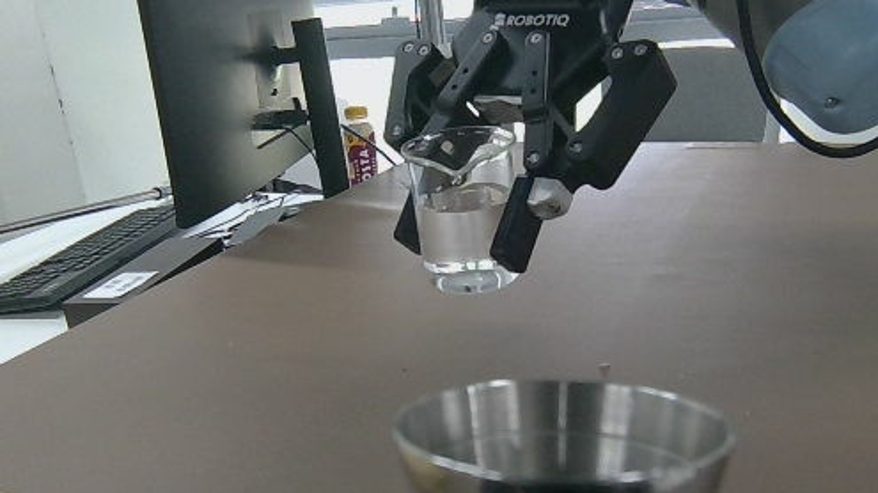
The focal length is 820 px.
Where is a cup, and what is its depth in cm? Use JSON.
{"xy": [460, 167], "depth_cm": 34.2}
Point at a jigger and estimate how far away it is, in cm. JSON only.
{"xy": [563, 492], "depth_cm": 19.0}
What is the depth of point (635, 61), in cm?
33.9
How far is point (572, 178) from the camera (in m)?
0.34
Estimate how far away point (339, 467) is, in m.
0.51
